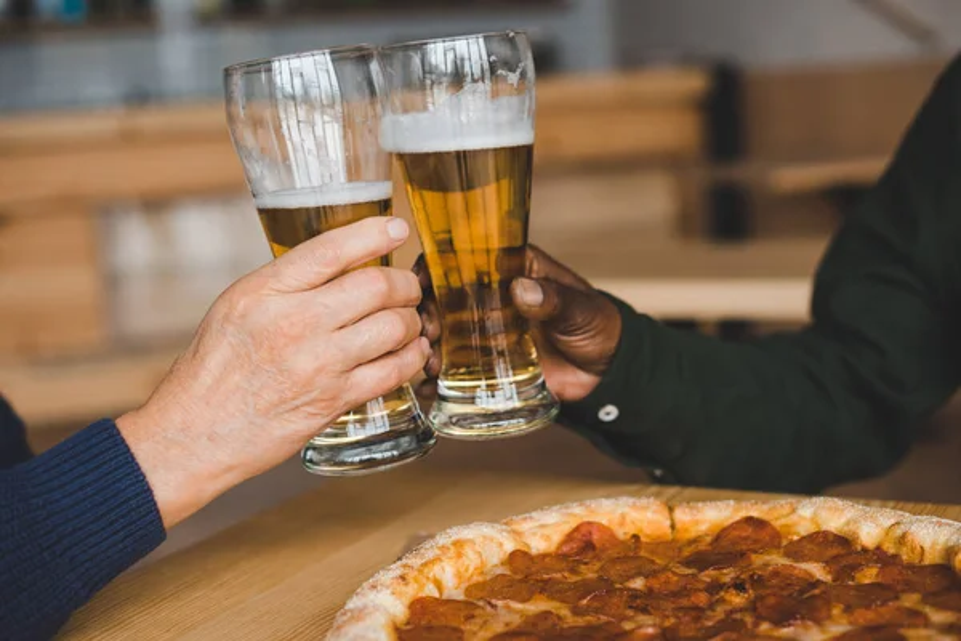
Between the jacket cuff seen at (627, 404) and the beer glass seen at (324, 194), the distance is 28.8 cm.
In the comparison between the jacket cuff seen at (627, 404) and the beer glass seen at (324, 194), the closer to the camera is the beer glass.
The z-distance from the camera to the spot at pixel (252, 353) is 88.5 cm.
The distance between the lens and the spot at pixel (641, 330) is 110.8 cm.
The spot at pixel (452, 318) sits 95.4 cm from the camera.
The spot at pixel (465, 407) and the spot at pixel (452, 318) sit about 4.5 cm from each other.
